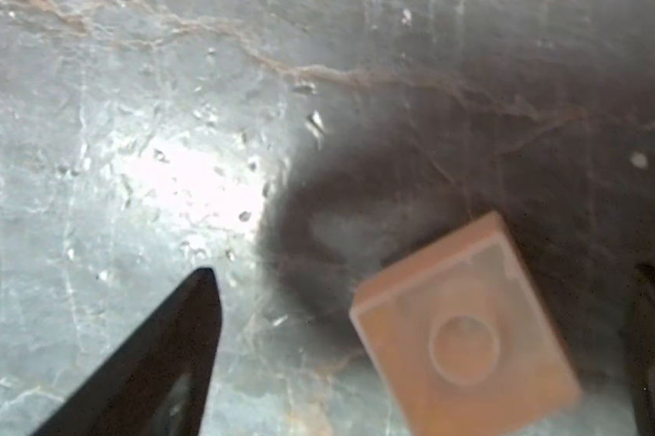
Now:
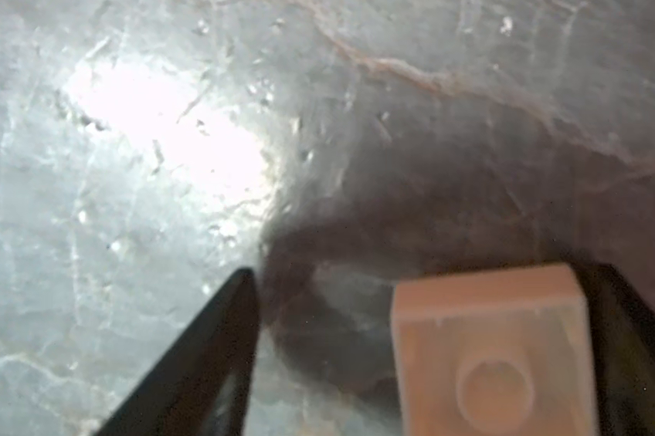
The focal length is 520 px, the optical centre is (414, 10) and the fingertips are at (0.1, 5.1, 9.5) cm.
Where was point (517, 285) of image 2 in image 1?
[454, 245]
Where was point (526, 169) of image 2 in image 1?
[447, 141]
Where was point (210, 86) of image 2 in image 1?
[162, 118]
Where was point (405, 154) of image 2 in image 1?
[339, 147]
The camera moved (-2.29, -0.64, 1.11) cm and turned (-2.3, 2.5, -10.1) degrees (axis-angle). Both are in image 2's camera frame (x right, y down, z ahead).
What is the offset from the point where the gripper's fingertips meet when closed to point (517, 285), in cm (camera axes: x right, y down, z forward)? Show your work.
Same point in image 1: (454, 245)
Lens distortion: small
With the camera's turn undone = (454, 245) rotated by (2.3, -2.5, 10.1) degrees = (392, 222)
Disparity in x = 392 − 517 = -125 px
Pixels from centre = 392 − 414 = -22 px
Depth = (focal length × move right − pixels from centre × move ahead) / disparity = (520 × (-2.29) − (-22) × 1.11) / (-125) = (-1190.8 − (-24.42)) / (-125) = -1166.38 / (-125) = 9.3 cm
Right of the camera ≈ 1.9 cm
Down from the camera ≈ 4.6 cm
From the fingertips = (right, down, depth) − fingertips = (1.9, 4.6, 9.3) − (0.1, 5.1, 9.5) = (1.8, -0.5, -0.2) cm
Would the fingertips close on that exact spot? yes
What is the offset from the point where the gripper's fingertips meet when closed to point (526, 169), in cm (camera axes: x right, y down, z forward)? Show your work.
Same point in image 1: (447, 141)
Lens distortion: small
With the camera's turn undone = (447, 141) rotated by (2.3, -2.5, 10.1) degrees = (403, 121)
Disparity in x = 403 − 526 = -123 px
Pixels from centre = 403 − 414 = -11 px
Depth = (focal length × move right − pixels from centre × move ahead) / disparity = (520 × (-2.29) − (-11) × 1.11) / (-123) = (-1190.8 − (-12.21)) / (-123) = -1178.59 / (-123) = 9.6 cm
Right of the camera ≈ 2.1 cm
Down from the camera ≈ 2.7 cm
From the fingertips = (right, down, depth) − fingertips = (2.1, 2.7, 9.6) − (0.1, 5.1, 9.5) = (2.0, -2.4, 0.1) cm
Would the fingertips close on that exact spot? no
